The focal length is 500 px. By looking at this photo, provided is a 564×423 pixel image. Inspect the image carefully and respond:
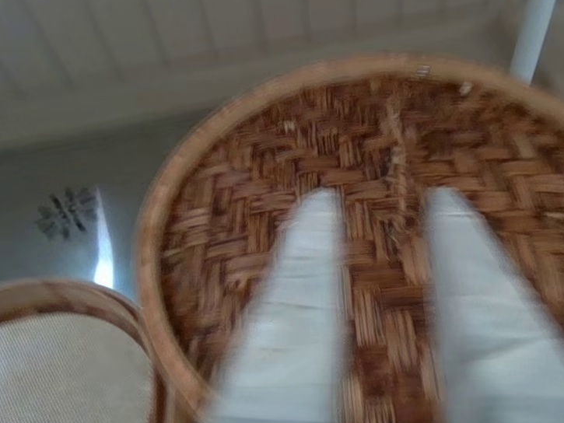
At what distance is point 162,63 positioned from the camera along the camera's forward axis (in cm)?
77.7

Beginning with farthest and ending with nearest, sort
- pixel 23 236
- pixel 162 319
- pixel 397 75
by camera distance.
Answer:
pixel 23 236 > pixel 397 75 > pixel 162 319

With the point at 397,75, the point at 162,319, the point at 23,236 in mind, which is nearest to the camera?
the point at 162,319

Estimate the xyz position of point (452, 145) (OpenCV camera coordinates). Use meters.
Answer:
(0.100, -0.038, 0.284)

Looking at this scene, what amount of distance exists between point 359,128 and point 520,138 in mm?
97

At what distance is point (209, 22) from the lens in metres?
0.731

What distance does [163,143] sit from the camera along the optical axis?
0.744 m

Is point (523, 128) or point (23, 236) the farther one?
point (23, 236)

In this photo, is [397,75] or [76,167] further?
[76,167]

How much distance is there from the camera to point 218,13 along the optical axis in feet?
2.366

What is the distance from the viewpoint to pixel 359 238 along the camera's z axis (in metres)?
0.252

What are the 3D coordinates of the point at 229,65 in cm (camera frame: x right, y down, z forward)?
(-7.7, -22.4, 78.6)

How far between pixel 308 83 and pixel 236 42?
451mm

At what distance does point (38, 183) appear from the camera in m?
0.740

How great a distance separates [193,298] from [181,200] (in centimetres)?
6.8

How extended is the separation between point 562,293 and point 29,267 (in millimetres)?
613

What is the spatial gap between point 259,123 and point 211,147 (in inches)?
1.35

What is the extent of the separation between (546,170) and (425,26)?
0.579 metres

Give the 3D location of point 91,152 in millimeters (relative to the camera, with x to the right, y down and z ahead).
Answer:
(-272, -85, 759)

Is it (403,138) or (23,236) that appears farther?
(23,236)

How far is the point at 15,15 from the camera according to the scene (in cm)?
69.6

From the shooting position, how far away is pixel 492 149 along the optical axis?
10.99 inches

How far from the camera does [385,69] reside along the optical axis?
0.341 m
